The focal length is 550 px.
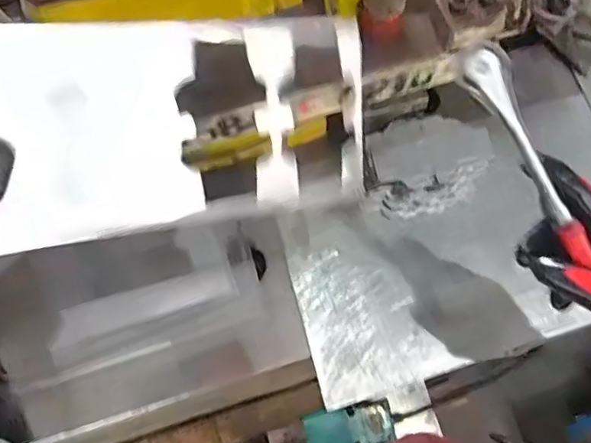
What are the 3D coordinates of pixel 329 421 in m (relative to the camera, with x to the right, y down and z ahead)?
(0.077, 0.446, 1.230)

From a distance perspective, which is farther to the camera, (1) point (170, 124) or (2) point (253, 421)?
(2) point (253, 421)

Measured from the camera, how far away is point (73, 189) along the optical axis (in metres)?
0.336

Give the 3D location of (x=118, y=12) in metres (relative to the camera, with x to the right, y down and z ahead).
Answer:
(-0.152, -0.182, 0.493)

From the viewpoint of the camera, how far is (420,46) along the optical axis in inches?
21.57

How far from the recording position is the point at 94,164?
33.7 cm

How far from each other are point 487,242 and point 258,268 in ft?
0.846

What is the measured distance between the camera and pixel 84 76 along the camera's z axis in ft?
1.051

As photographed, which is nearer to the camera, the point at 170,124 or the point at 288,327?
the point at 170,124

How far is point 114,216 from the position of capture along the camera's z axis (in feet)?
1.140

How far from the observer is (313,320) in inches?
22.45

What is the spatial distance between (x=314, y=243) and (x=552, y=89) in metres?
0.372

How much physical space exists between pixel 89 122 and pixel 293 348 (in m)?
0.321

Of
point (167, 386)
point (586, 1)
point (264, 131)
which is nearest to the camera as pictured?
point (264, 131)

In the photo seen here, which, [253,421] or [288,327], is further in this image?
[253,421]

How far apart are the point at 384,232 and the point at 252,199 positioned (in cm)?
24.7

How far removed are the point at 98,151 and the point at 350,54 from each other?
0.181 m

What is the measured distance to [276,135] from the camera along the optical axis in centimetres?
37.6

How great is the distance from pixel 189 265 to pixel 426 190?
0.256 m

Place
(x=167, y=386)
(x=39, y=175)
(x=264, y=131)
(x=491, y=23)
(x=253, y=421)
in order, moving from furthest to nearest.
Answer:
(x=253, y=421), (x=167, y=386), (x=491, y=23), (x=264, y=131), (x=39, y=175)

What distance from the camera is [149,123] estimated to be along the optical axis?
34.0 centimetres

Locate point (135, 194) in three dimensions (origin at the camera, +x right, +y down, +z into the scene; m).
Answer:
(-0.097, -0.017, 0.349)

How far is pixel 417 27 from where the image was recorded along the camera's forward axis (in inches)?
21.60
